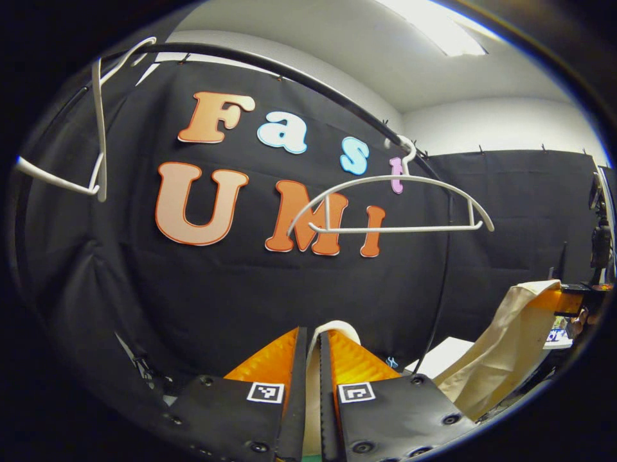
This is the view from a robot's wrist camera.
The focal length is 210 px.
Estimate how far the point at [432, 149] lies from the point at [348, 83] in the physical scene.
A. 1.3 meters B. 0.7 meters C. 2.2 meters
A
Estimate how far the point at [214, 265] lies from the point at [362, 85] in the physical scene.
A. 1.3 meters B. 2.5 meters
B
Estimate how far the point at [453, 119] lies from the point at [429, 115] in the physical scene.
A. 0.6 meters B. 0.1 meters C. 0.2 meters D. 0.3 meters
D
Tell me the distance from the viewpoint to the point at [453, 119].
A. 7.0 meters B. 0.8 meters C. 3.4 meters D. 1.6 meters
D
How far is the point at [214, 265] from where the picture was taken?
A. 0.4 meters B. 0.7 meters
B
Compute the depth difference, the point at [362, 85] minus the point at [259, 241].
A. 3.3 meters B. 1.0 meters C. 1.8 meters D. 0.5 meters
B
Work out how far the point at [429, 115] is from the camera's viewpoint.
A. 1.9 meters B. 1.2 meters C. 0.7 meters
A
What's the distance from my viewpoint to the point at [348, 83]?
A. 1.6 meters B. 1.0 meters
A
